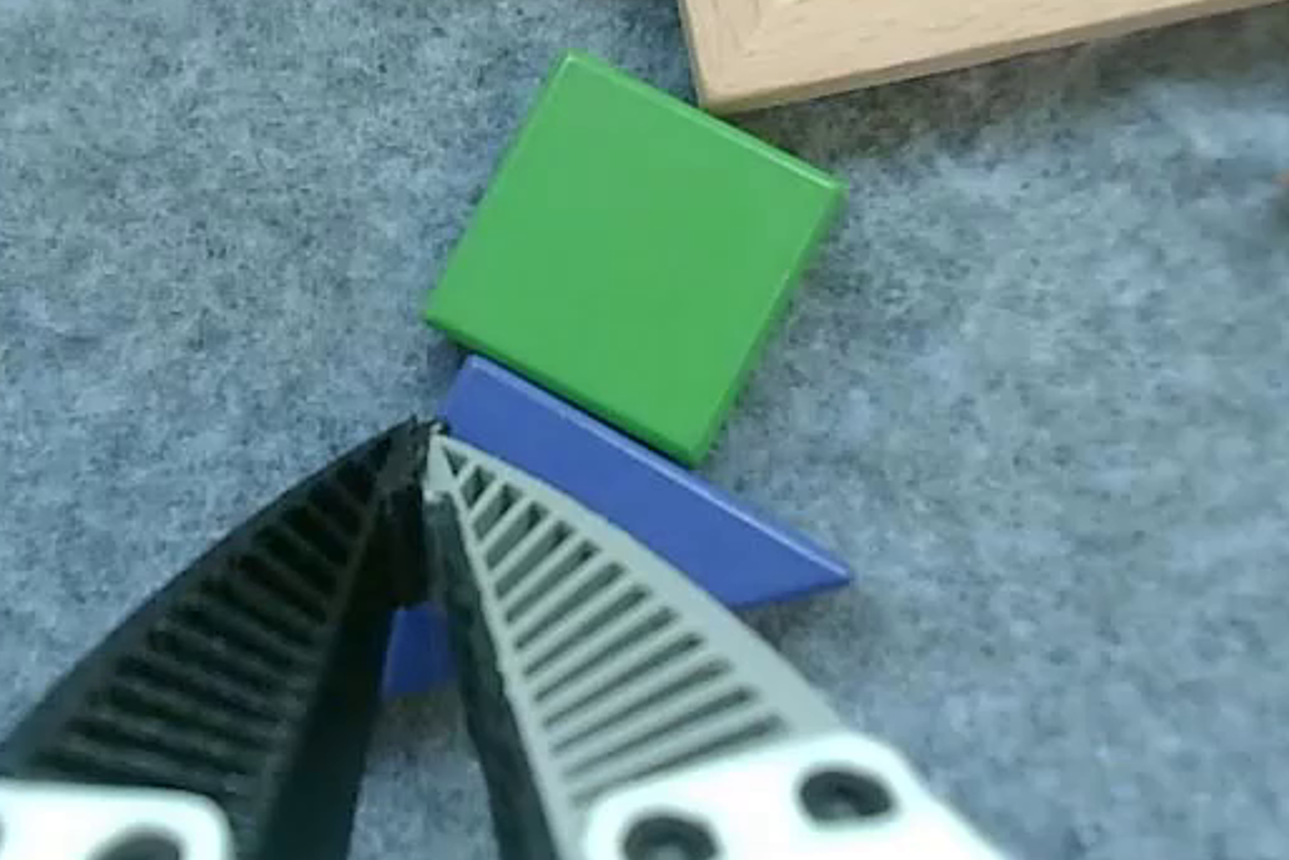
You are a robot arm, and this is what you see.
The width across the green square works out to 3 cm.
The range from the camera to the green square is 13 cm.
